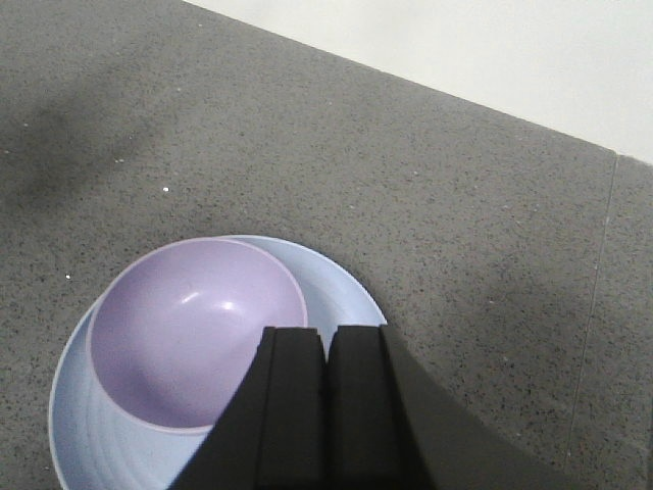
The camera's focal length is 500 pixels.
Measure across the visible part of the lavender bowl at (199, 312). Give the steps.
True size ≈ 13.0 cm
Edges: (115, 404), (259, 249)
Size in pixels = √((259 − 115)² + (404 − 249)²) = 212 px
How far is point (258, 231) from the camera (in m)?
0.441
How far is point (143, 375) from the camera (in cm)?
32.7
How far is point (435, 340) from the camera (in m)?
0.392
